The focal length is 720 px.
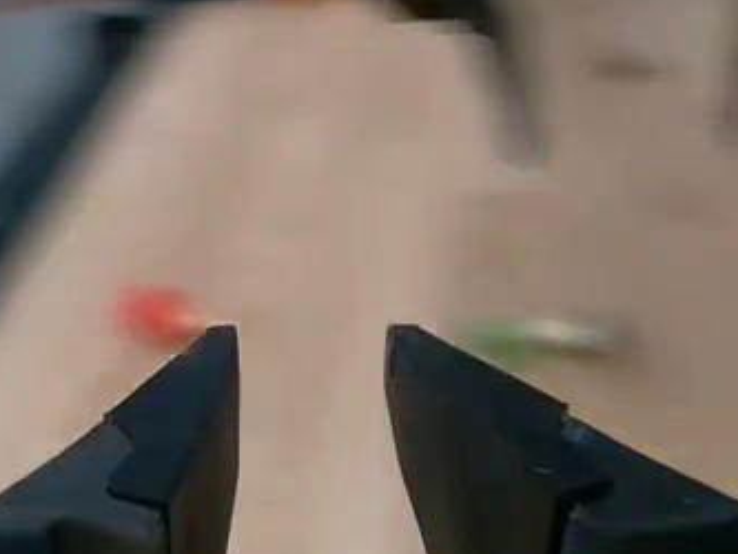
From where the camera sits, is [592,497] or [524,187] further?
[524,187]

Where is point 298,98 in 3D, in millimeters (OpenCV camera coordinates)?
(-58, -145, 576)

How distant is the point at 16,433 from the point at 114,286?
0.11 metres

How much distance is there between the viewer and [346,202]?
1.594 feet

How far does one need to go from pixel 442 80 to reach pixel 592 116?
115 millimetres

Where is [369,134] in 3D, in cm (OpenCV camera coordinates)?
(-0.1, -10.5, 53.1)

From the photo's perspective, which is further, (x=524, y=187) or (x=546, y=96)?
(x=546, y=96)

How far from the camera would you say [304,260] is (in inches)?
17.98

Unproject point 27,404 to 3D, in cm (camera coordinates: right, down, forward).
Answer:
(-20.5, 7.8, 40.8)

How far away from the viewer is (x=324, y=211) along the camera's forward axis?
0.48 m

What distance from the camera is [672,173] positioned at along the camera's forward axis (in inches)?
18.28

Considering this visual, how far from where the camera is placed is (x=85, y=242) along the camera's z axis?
49.7cm

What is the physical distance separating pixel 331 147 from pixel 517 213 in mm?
147

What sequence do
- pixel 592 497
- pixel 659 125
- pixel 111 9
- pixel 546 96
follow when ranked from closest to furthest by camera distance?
1. pixel 592 497
2. pixel 659 125
3. pixel 546 96
4. pixel 111 9

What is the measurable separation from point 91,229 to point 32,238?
50 mm

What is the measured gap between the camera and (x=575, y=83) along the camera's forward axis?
1.757ft

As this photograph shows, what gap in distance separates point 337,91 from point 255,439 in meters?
0.31

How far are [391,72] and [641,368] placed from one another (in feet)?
1.02

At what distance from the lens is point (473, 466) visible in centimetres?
8.0

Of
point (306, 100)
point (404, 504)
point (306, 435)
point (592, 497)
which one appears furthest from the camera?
point (306, 100)

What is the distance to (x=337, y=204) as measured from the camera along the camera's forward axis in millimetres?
487

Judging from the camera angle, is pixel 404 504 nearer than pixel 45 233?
Yes

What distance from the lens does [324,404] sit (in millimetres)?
387
